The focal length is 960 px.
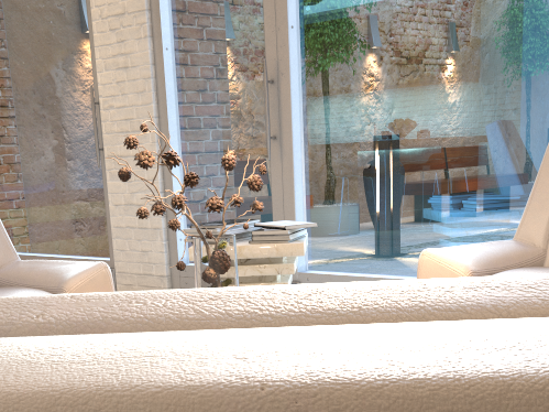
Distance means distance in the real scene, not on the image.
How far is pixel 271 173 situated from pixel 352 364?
15.9 feet

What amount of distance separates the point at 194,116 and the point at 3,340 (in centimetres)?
524

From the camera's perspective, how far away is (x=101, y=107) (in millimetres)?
6421

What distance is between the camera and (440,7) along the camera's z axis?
4748 millimetres

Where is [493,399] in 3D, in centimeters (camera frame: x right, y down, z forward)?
(14, 12, 60)

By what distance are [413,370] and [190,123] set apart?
214 inches

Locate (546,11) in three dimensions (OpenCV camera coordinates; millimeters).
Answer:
(1144, -787, 4388)

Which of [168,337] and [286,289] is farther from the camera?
[286,289]

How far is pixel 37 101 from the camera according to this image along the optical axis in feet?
23.2

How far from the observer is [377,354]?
2.15 ft

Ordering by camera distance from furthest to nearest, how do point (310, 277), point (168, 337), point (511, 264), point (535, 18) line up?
1. point (310, 277)
2. point (535, 18)
3. point (511, 264)
4. point (168, 337)

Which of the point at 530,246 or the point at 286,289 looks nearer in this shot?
the point at 286,289

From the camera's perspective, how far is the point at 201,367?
65 cm

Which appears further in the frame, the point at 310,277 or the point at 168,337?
the point at 310,277

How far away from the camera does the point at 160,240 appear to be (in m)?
6.13

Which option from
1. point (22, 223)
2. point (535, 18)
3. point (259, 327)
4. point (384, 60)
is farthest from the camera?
point (22, 223)

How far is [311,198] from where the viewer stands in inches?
211

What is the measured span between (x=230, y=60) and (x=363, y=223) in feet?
4.20

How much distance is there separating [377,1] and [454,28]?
0.47 metres

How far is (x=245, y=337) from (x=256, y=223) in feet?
12.5

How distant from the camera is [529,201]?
3.76m

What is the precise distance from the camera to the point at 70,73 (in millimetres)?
6781

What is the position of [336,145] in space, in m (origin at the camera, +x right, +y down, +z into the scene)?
(0.32, -0.30, 5.22)
